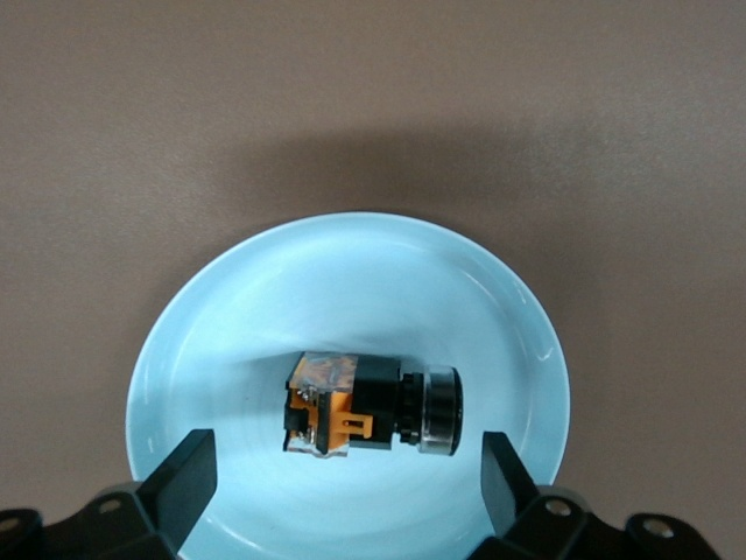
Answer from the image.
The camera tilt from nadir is 13 deg.
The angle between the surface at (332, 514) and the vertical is 89 deg.
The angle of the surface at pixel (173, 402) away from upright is 67 deg.
